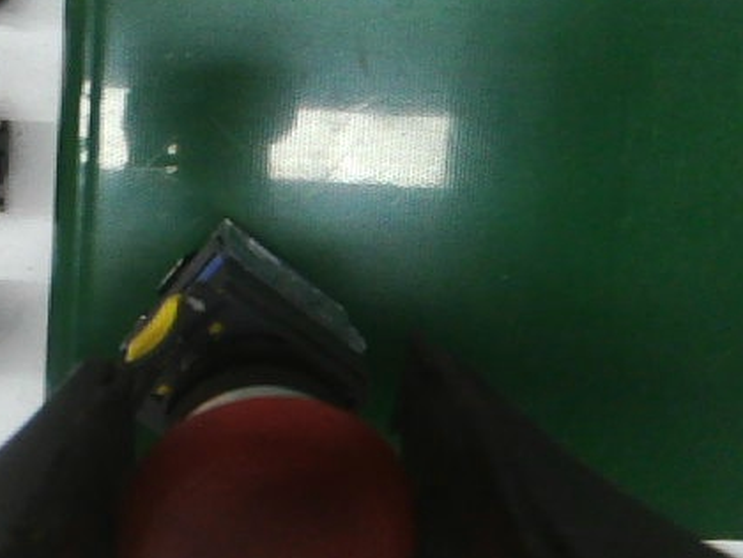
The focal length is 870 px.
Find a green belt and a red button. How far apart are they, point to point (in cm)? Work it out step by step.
Green belt: at (439, 153), depth ≈ 20.4 cm
Red button: at (268, 551), depth ≈ 10.6 cm
Gap in the image plane ≈ 6.9 cm
Depth gap = 20.4 − 10.6 = 9.8 cm
Distance = √(gap in the image plane² + depth gap²) = √(6.9² + 9.8²) = 12.0 cm
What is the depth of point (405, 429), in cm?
13.2
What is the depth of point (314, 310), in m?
0.161
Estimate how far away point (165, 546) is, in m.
0.106
